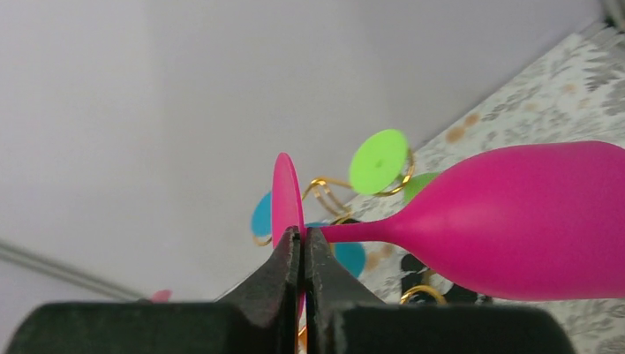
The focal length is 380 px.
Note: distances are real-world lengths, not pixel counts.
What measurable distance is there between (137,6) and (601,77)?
2.317 ft

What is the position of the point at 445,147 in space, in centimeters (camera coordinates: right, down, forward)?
(25.5, -5.6, 74.2)

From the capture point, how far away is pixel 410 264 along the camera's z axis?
0.635 metres

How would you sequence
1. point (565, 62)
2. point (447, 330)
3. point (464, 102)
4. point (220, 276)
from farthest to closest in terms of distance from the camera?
point (220, 276) > point (464, 102) > point (565, 62) > point (447, 330)

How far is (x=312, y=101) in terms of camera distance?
27.68 inches

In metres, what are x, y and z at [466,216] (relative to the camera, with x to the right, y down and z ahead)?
(0.066, 0.017, 0.164)

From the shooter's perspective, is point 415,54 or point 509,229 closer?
point 509,229

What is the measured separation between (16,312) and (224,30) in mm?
763

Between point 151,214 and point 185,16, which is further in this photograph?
point 151,214

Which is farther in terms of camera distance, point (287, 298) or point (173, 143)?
point (173, 143)

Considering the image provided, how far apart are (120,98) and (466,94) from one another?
63.0 centimetres

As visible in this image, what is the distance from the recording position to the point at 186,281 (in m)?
1.013

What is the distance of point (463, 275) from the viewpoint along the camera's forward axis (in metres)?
0.171

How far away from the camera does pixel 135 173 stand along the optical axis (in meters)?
0.764

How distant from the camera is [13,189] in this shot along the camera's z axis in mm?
758

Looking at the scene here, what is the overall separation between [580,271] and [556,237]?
0.72 inches

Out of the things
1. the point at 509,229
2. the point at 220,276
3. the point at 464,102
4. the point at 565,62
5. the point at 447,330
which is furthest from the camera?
the point at 220,276

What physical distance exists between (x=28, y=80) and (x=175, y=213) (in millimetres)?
367

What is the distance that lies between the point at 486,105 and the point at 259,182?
47.1cm

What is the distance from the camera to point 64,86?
635 millimetres

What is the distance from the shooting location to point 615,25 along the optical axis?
2.084 feet

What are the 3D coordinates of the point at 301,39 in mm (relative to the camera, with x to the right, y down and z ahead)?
(-19, -224, 630)

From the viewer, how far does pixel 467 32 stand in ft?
2.135
